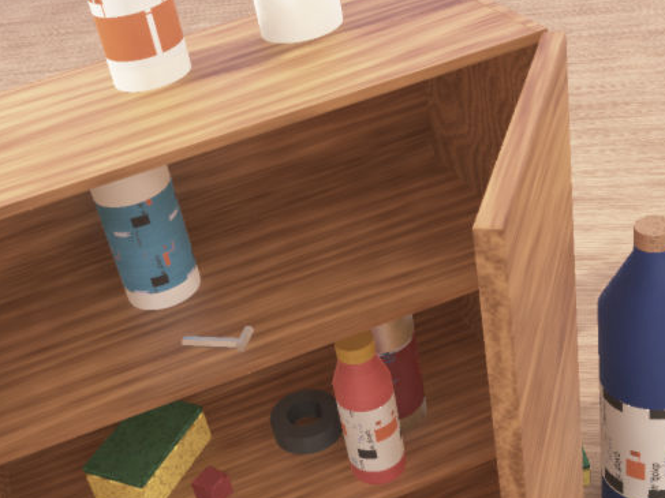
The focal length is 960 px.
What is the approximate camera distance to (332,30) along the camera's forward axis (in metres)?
0.682

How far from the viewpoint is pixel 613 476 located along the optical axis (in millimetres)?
896

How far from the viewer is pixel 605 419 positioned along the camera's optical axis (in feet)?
2.858

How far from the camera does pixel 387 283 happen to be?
2.326 ft

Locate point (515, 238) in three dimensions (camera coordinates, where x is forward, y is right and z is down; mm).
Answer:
(464, 87, -5)

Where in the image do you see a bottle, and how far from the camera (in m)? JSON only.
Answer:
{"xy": [653, 384], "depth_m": 0.808}

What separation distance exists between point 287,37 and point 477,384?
358 millimetres

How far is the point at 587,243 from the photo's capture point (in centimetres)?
131.3

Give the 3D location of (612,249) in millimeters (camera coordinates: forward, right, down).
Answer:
(1293, 367, 0)

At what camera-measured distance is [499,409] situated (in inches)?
19.58

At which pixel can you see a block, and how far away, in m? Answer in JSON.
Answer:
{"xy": [212, 487], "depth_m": 0.767}

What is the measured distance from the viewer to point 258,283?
738 mm

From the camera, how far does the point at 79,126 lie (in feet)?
2.032
